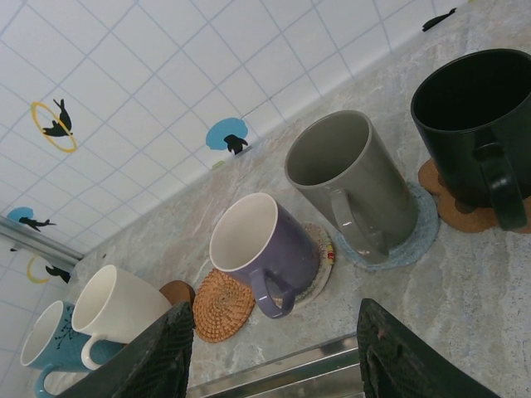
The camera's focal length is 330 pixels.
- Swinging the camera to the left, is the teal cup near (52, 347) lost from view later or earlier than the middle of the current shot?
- later
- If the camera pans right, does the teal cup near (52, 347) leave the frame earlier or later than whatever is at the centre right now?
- earlier
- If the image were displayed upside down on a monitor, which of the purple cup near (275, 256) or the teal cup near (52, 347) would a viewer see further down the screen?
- the purple cup
